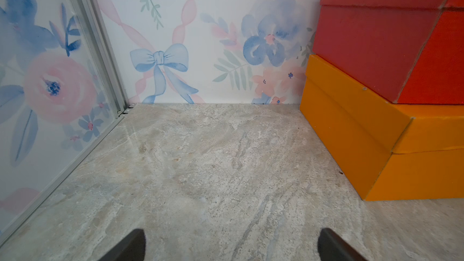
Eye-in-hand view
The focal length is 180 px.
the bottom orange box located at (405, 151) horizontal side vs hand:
Right
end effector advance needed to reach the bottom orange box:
4 inches
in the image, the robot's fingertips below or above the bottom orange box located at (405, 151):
Below
